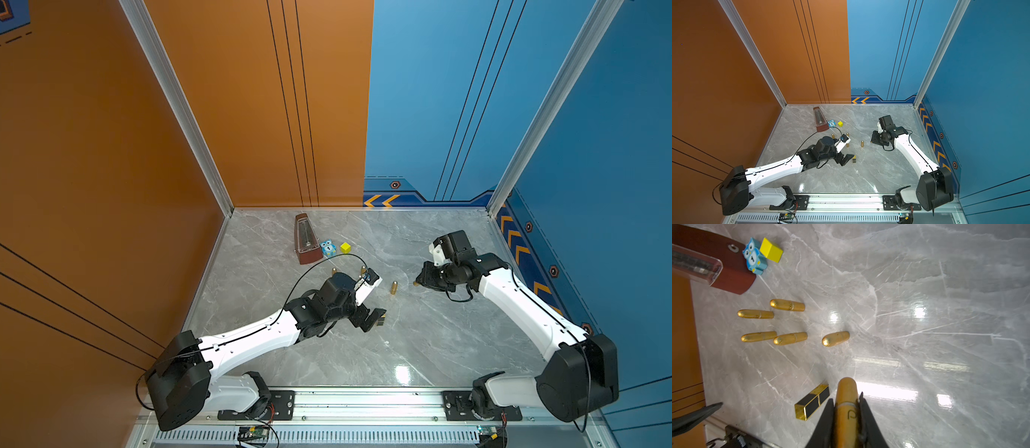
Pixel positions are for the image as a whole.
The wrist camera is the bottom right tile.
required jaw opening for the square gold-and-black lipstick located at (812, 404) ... 31 mm
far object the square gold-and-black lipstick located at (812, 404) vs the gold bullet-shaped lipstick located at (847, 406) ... The square gold-and-black lipstick
